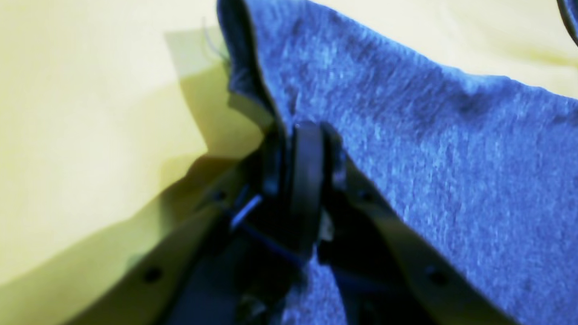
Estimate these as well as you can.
Prompt: Distance of the spot at column 445, row 31 from the lens (inches)?
Response: About 7.4 inches

Prompt: For this photo, is the spot at column 241, row 136 or the spot at column 32, row 147 closer to the camera?
Response: The spot at column 32, row 147

Prompt: Tell me the distance from the camera to the spot at column 82, row 279. In inches, please.
Response: About 3.7 inches

Prompt: Looking at this photo, what's the depth of the spot at column 160, row 172 (inches)?
Response: About 4.2 inches

Prompt: I'd like the distance from the camera to the spot at column 345, row 172. In inches, please.
Response: About 3.8 inches

Prompt: What's the 3D distance the spot at column 32, row 147 to the spot at column 241, row 181 (inches)?
Response: About 2.2 inches

Prompt: Depth of the spot at column 241, row 181 from the viewer (inches)?
Response: About 3.7 inches

